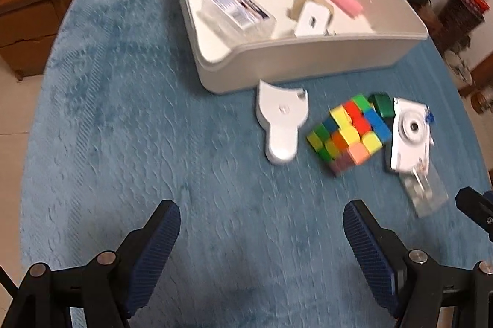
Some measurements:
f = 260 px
Q: If you convert top-origin pixel y to y-up coordinates using y' = height - y, which has the larger y', the white tape dispenser or the white block at (x=314, y=18)?
A: The white block
Q: Rotate this image 180 degrees: would the white block at (x=314, y=18) then appear higher than the white tape dispenser?
A: No
